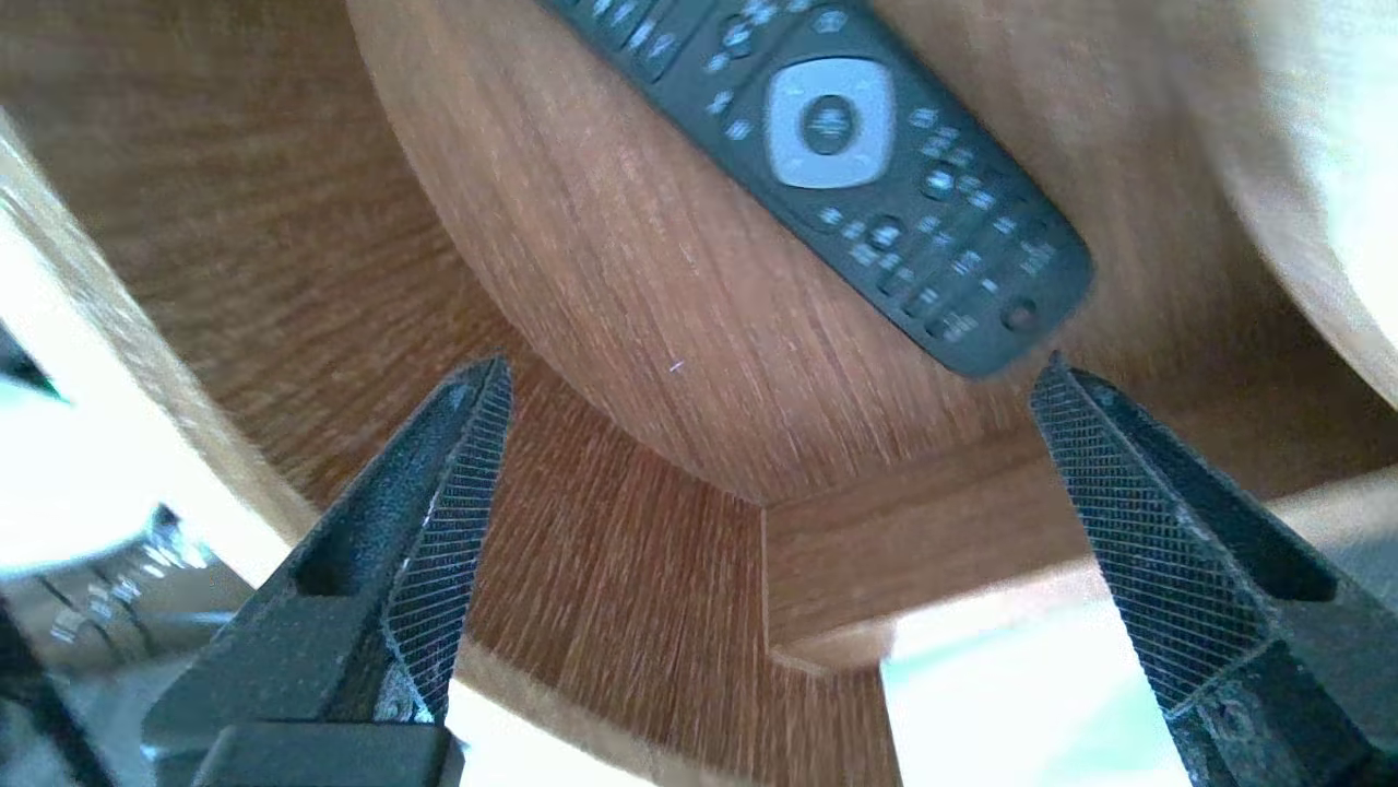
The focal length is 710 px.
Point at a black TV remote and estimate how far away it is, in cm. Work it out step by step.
Pixel: (789, 83)
Edges: (763, 203), (905, 48)
Span in the image = √((905 - 763)² + (203 - 48)²) = 210 px
Physical span ≈ 4.9 cm
Depth = focal length · physical span / span in the image = 710 · 4.9 / 210 = 16.6 cm
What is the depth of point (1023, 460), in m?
0.205
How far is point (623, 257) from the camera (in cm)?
21.1
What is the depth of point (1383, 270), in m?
0.102
